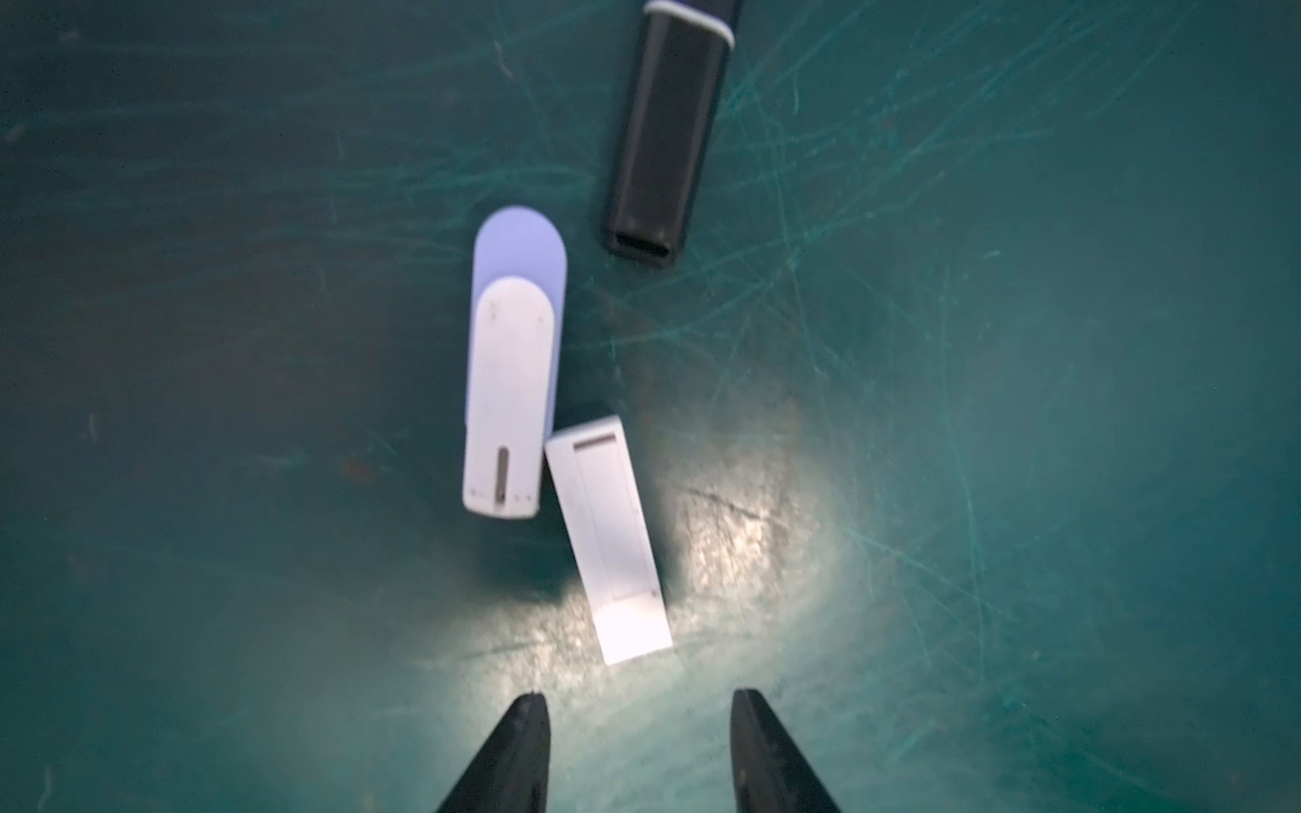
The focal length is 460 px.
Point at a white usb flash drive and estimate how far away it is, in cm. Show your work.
Position in the image: (517, 300)
Opposite edges: (468, 360), (556, 364)
Size in pixels = sqrt((556 - 468)**2 + (364 - 360)**2) = 88 px
True size ~ 1.8 cm
Depth = focal length * true size / size in pixels = 460 * 1.8 / 88 = 9.4 cm
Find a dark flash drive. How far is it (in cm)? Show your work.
Position in the image: (688, 38)
Opposite edges: (627, 120), (708, 134)
Size in pixels = sqrt((708 - 627)**2 + (134 - 120)**2) = 82 px
True size ~ 1.6 cm
Depth = focal length * true size / size in pixels = 460 * 1.6 / 82 = 9.0 cm
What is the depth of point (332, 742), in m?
0.12
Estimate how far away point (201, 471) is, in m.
0.10
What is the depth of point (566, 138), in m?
0.09
